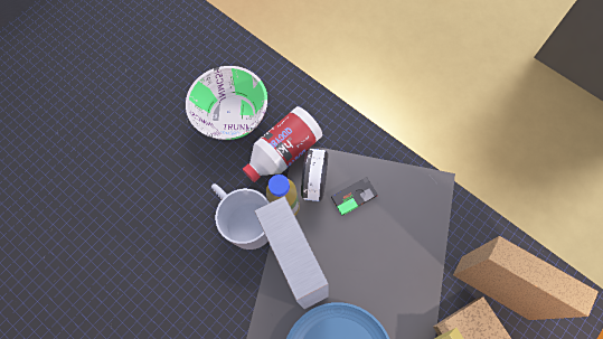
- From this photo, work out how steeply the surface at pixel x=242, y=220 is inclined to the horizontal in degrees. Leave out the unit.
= 0
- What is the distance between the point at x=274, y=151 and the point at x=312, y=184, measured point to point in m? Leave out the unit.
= 0.087
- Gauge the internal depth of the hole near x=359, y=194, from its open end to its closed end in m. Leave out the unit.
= 0.004
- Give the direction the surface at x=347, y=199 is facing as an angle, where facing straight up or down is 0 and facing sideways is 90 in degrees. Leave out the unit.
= 0
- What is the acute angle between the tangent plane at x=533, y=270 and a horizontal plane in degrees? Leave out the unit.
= 0
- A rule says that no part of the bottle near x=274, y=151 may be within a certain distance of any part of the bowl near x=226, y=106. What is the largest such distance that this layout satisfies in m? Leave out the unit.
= 0.019
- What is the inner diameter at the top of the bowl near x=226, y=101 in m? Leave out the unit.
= 0.130
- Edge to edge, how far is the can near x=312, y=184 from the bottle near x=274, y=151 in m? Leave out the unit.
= 0.009
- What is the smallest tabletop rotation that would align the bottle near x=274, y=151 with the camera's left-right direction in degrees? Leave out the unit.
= 44
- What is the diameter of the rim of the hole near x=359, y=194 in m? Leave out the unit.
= 0.018
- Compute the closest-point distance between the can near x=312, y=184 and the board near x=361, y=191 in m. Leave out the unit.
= 0.013
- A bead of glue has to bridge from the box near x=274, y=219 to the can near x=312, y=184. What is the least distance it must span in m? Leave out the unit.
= 0.046
